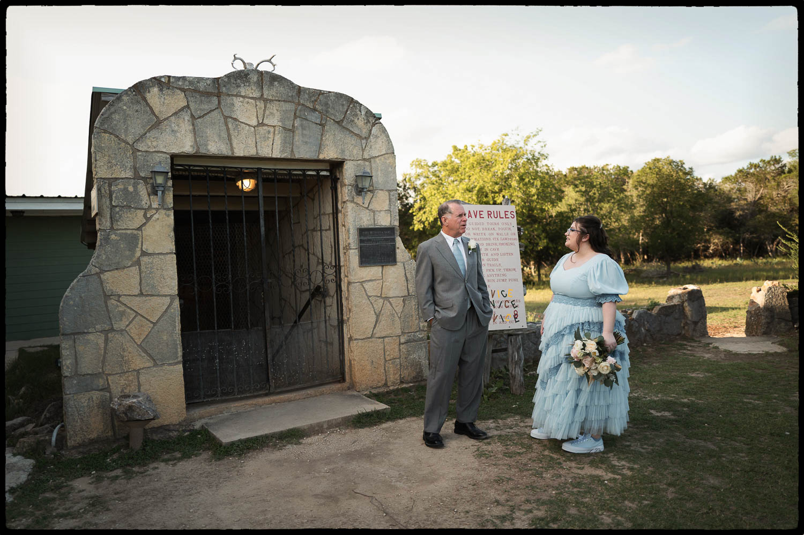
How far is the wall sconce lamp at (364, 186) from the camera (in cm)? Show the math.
Edge pixels: (363, 169), (363, 203)
Physical span ≈ 36.0 cm
Span in the image = 203 - 169 = 34 px
Focal length ≈ 560 px
Depth = focal length * physical span / span in the image = 560 * 36.0 / 34 = 592.9 cm
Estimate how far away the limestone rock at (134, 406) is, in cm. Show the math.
Edge pixels: (111, 408), (155, 405)
Physical span ≈ 35.0 cm
Span in the image = sqrt((155 - 111)^2 + (408 - 405)^2) = 44 px
Depth = focal length * physical span / span in the image = 560 * 35.0 / 44 = 445.5 cm
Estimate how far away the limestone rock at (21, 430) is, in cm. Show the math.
Edge pixels: (28, 416), (11, 444)
Physical span ≈ 29.5 cm
Span in the image = sqrt((28 - 11)^2 + (444 - 416)^2) = 33 px
Depth = focal length * physical span / span in the image = 560 * 29.5 / 33 = 500.6 cm
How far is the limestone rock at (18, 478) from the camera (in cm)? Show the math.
Edge pixels: (23, 457), (7, 502)
Physical span ≈ 36.3 cm
Span in the image = sqrt((23 - 7)^2 + (502 - 457)^2) = 48 px
Depth = focal length * physical span / span in the image = 560 * 36.3 / 48 = 423.5 cm
